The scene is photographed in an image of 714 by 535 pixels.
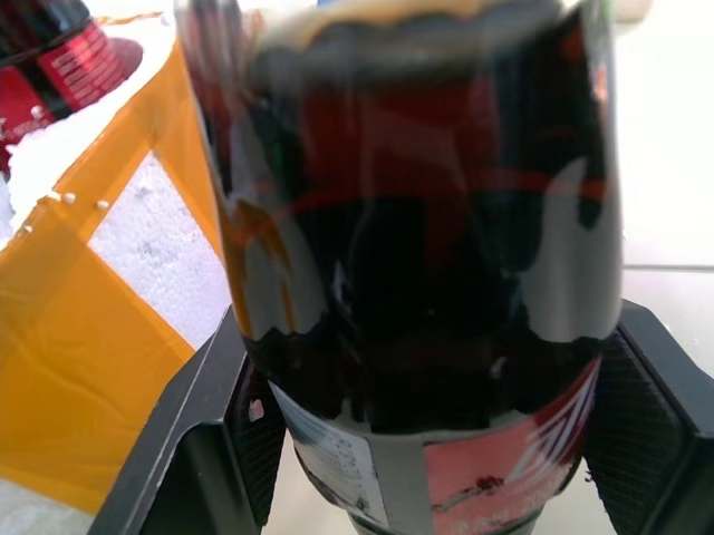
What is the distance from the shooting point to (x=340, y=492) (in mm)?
63

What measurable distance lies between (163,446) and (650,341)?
0.227ft

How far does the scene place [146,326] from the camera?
11.4 centimetres

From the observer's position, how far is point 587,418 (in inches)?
2.53

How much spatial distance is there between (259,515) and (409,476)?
26mm

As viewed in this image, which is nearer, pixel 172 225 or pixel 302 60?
pixel 302 60

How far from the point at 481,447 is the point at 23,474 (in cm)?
9.7

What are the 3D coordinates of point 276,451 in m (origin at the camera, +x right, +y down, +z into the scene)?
(-0.012, 0.030, 0.071)

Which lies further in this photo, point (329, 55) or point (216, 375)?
point (216, 375)

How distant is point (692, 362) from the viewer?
61mm

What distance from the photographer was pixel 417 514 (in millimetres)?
61

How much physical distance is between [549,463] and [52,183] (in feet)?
0.35

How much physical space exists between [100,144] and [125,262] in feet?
0.09

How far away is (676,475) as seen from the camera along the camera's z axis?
55 mm

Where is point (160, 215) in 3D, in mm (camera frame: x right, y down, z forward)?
(-53, -14, 120)

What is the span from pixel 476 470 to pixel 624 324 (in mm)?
33

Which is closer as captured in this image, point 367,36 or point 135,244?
point 367,36

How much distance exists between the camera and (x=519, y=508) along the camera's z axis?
0.205 ft

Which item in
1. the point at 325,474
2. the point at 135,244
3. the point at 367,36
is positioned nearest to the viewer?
the point at 367,36

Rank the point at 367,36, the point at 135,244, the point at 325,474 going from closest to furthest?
the point at 367,36 → the point at 325,474 → the point at 135,244

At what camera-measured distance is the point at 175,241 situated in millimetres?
126

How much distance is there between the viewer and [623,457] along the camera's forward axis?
0.06 m

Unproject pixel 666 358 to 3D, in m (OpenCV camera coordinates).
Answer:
(0.044, 0.013, 0.061)
